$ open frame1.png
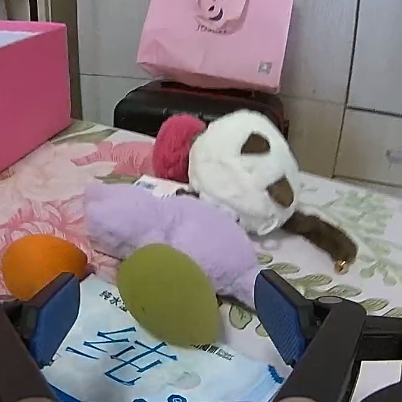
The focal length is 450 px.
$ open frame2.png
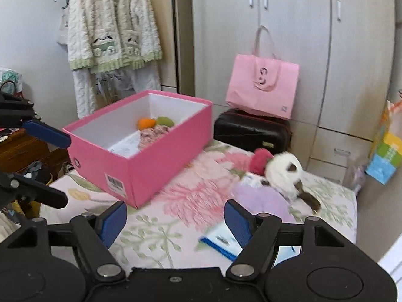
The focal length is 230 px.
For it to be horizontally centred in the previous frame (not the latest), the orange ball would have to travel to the right.
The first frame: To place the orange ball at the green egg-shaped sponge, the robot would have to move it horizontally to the right in the image.
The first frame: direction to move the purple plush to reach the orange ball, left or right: left
